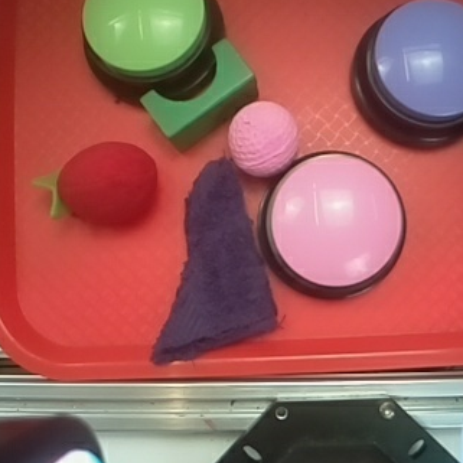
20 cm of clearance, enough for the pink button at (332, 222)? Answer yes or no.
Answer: yes
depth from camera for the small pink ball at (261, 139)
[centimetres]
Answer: 25.6
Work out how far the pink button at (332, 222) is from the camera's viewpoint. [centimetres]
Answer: 25.7
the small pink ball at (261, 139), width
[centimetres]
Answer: 3.8
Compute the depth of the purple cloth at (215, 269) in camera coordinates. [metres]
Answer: 0.276
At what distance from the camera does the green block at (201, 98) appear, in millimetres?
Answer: 259
